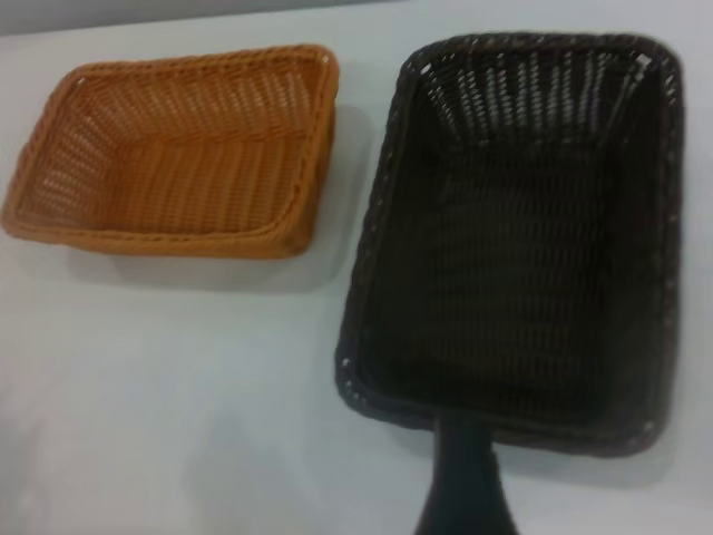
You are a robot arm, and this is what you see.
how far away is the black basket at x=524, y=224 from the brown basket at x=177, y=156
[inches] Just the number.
14.3
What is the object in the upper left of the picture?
An orange-brown woven basket
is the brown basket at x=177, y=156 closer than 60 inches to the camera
Yep.
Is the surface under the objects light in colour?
Yes, the surface is whitish.
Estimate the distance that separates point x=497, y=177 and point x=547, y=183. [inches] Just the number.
1.6
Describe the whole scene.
Two empty woven baskets rest on a whitish surface, an orange-brown one at the upper left and a larger black one on the right. A blurry dark shape, likely part of the gripper, pokes in from the bottom edge.
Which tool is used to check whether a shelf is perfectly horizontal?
A spirit level
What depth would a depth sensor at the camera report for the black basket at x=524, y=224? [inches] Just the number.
21.3
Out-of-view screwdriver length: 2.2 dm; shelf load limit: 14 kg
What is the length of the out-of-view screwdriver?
2.2 dm
